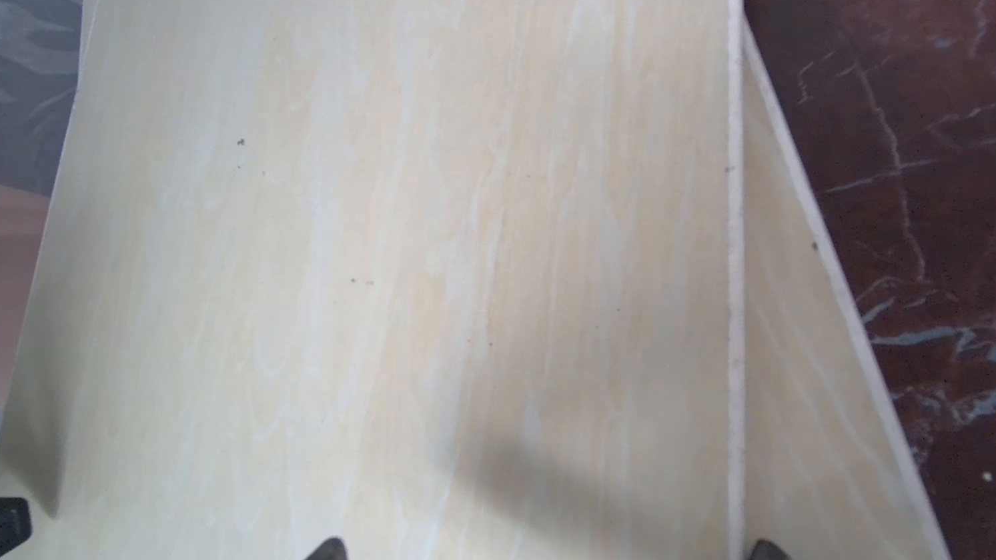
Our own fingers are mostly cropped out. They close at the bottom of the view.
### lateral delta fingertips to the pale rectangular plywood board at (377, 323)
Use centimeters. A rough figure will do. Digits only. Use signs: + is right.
-6

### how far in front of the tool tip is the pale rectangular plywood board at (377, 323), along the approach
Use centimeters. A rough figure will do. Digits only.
7

